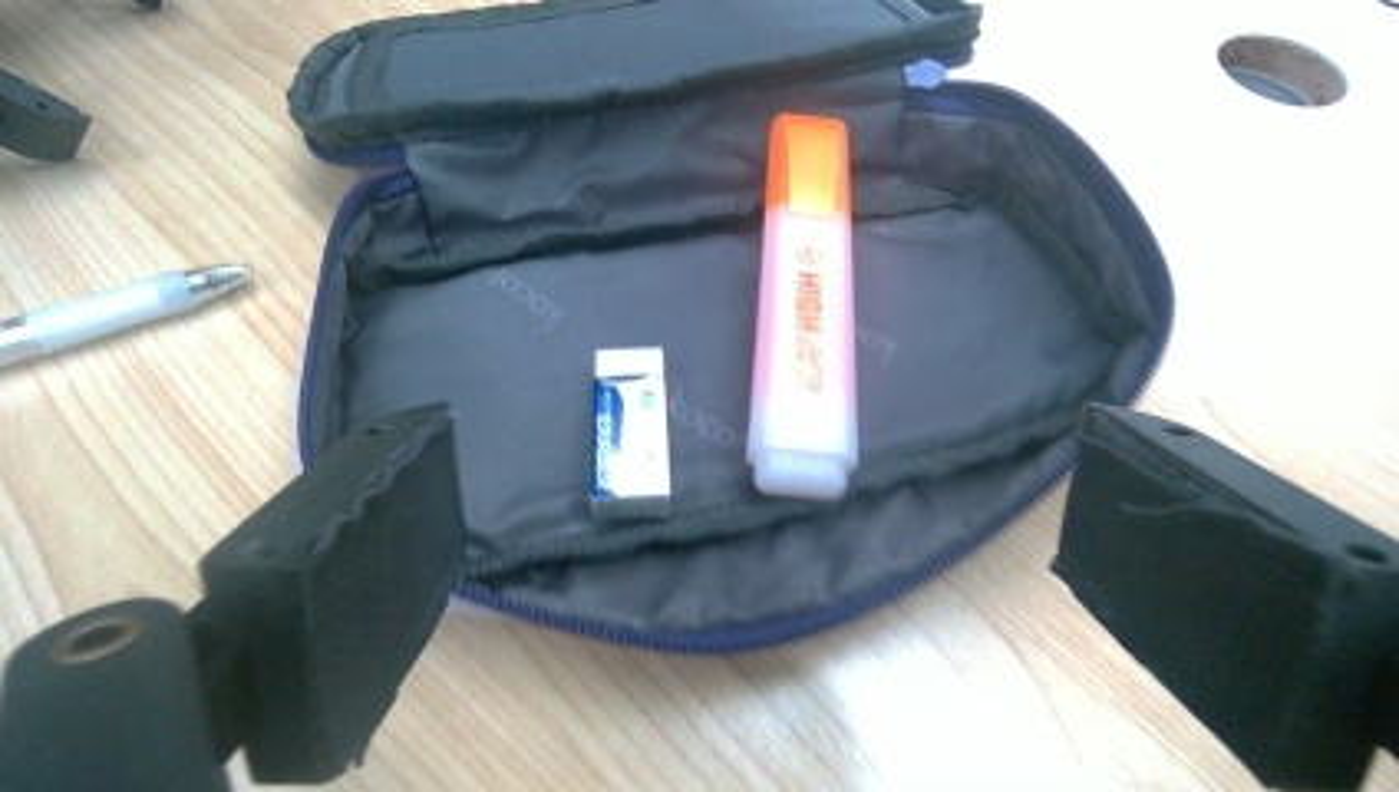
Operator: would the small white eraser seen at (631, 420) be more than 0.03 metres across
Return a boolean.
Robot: false
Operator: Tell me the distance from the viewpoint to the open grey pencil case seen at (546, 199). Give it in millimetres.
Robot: Estimated at 216 millimetres.
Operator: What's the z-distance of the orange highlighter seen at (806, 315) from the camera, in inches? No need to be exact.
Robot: That's 7 inches.
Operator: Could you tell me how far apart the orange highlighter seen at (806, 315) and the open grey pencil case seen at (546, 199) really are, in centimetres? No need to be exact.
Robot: ~9 centimetres
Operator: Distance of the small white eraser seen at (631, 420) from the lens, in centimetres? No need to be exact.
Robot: That's 17 centimetres.
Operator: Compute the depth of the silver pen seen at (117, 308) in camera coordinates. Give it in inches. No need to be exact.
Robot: Roughly 8 inches from the viewpoint.
